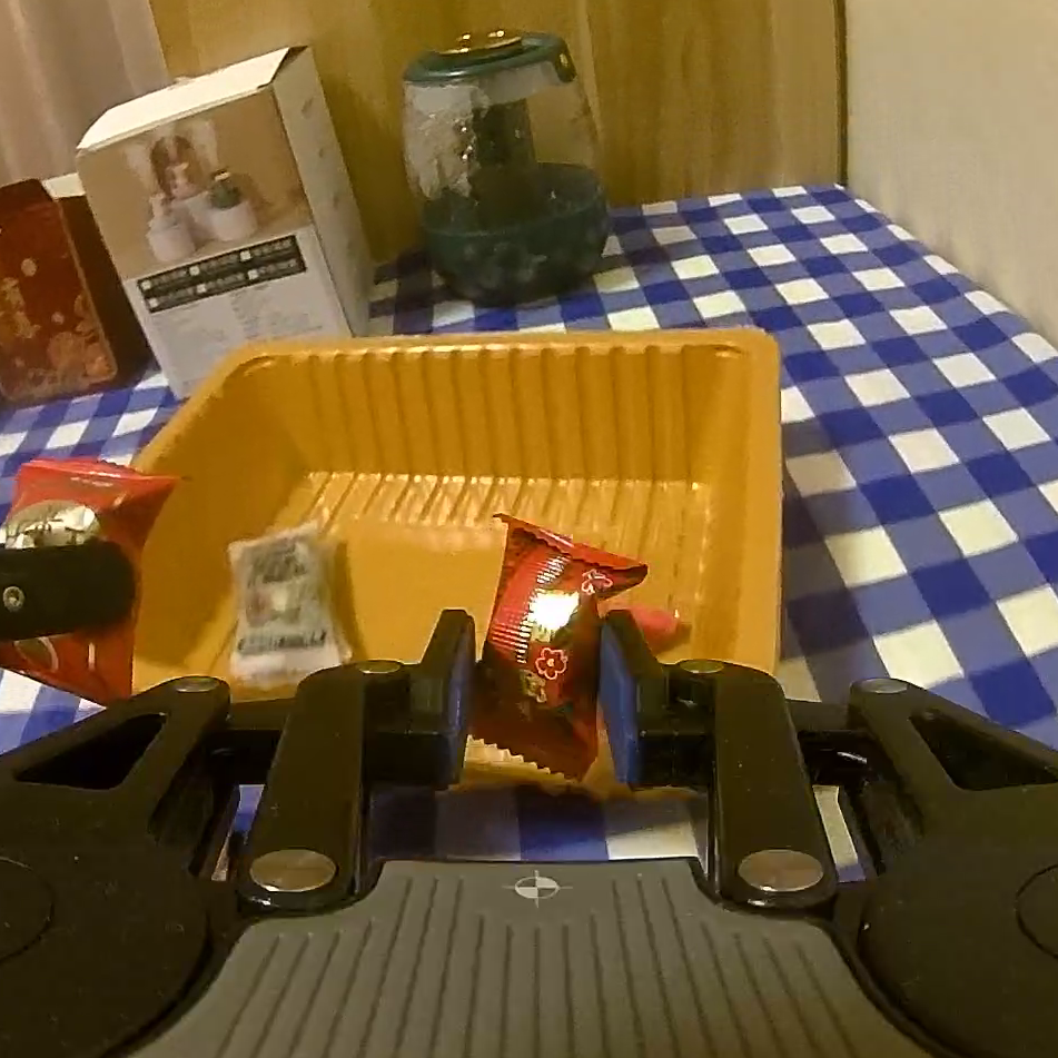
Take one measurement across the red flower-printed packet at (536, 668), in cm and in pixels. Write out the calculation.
Real span ≈ 3.9 cm
Opposite edges: (513, 752), (572, 540)
Apparent span = √((572 − 513)² + (752 − 540)²) = 220 px
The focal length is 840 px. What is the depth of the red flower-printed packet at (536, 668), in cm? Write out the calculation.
Depth = focal length × real span ÷ apparent span = 840 × 3.9 ÷ 220 = 14.9 cm
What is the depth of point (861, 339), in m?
0.452
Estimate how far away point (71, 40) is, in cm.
122.3
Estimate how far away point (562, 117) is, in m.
0.480
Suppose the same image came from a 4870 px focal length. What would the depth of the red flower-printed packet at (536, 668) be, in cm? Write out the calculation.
Depth = focal length × real span ÷ apparent span = 4870 × 3.9 ÷ 220 = 86.3 cm
